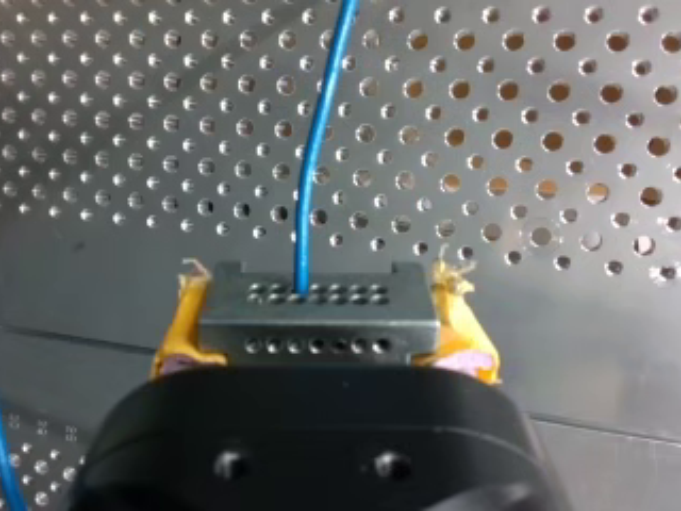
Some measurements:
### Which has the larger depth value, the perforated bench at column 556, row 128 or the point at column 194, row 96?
the point at column 194, row 96

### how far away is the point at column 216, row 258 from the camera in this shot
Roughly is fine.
around 32 cm

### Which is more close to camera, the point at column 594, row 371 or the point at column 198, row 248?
the point at column 594, row 371

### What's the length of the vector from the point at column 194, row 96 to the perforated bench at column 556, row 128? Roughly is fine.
around 17 cm

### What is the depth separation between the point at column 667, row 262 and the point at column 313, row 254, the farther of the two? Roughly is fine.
around 4 cm

